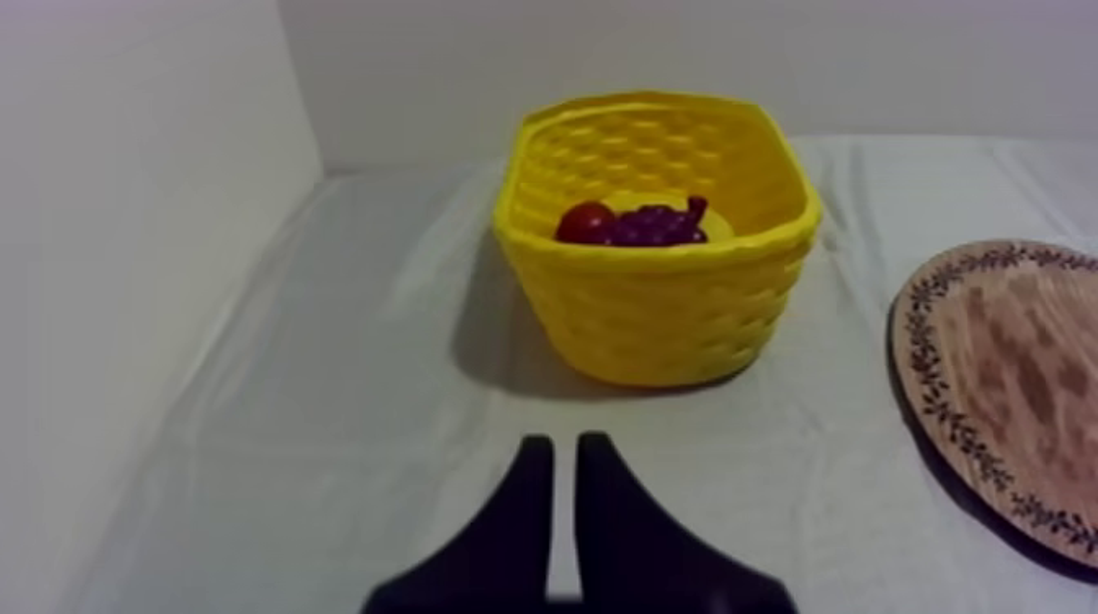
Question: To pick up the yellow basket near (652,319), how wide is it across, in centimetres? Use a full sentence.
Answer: From the image, the width of the yellow basket near (652,319) is estimated at 17.6cm.

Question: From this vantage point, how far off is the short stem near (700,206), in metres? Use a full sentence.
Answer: Measured from the camera, the short stem near (700,206) is 0.465m away.

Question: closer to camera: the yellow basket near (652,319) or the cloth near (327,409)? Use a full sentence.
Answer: Of the two, the yellow basket near (652,319) and the cloth near (327,409), the one nearest the camera is the yellow basket.

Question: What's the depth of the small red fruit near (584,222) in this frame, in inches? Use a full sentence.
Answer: In this image, the depth of the small red fruit near (584,222) is roughly 18.6in.

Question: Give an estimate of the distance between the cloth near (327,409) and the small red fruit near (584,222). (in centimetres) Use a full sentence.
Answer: In the real scene, the cloth near (327,409) and the small red fruit near (584,222) are separated by 23.1cm, point to point.

